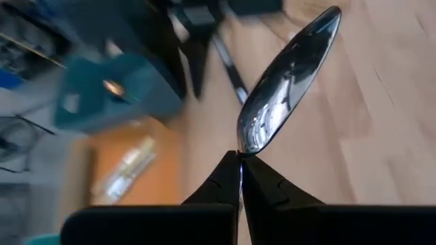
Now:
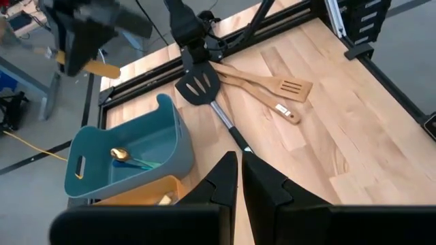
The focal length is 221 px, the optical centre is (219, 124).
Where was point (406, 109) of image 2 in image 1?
out of view
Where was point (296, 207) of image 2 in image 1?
on the gripper
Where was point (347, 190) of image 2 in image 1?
[359, 157]
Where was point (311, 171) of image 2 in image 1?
[317, 128]
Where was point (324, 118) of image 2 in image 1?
[354, 56]
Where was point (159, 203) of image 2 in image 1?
[146, 144]
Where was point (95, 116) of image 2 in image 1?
hidden
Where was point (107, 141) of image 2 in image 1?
[102, 75]
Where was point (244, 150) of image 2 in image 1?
[238, 93]
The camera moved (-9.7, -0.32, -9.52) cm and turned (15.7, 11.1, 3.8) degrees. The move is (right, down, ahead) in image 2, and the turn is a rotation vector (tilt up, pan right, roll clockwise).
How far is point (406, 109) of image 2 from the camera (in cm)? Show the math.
Same point in image 1: out of view, so can't triangulate
Estimated depth ≈ 43.9 cm
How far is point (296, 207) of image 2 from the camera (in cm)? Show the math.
Same point in image 1: it moves with the camera, so can't triangulate
Estimated depth ≈ 5.6 cm
